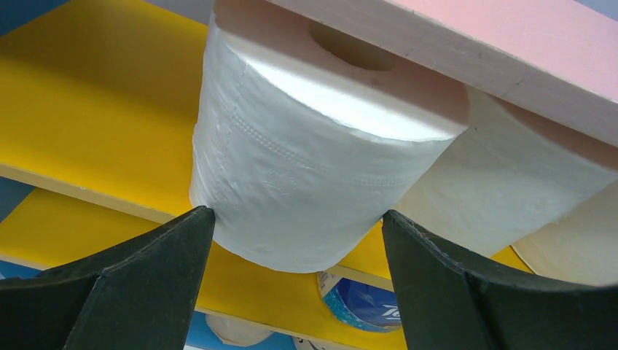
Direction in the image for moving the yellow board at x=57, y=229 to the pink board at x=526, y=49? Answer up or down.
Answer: up
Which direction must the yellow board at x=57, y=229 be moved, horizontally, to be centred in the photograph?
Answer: right
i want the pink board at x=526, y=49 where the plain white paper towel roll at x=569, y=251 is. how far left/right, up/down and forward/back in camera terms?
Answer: right 105 millimetres; down 87 millimetres; forward 109 millimetres
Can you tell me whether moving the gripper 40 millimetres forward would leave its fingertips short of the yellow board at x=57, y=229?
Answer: yes
